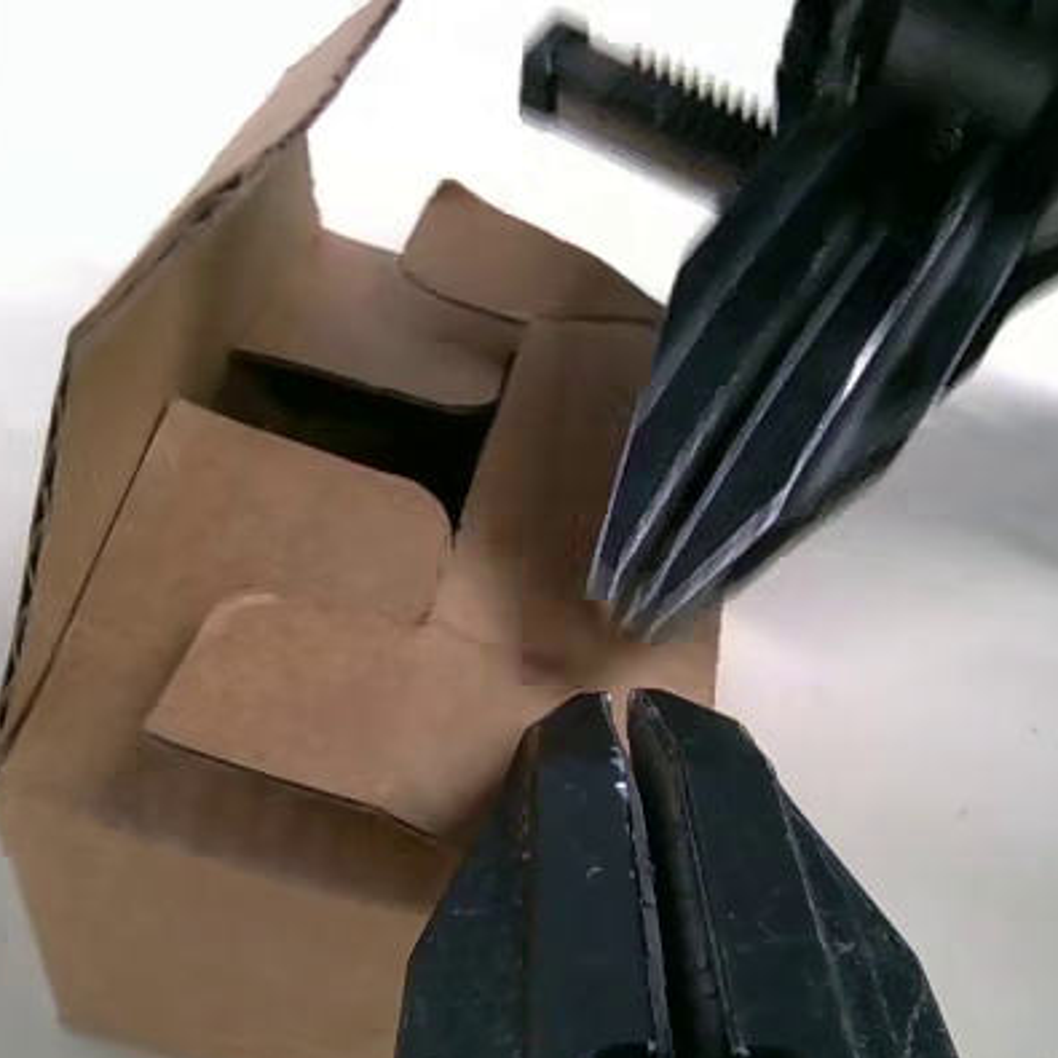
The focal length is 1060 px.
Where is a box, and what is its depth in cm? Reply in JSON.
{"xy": [328, 470], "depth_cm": 10.9}
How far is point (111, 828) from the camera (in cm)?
8.6
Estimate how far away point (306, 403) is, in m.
0.129
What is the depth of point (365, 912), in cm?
8.9
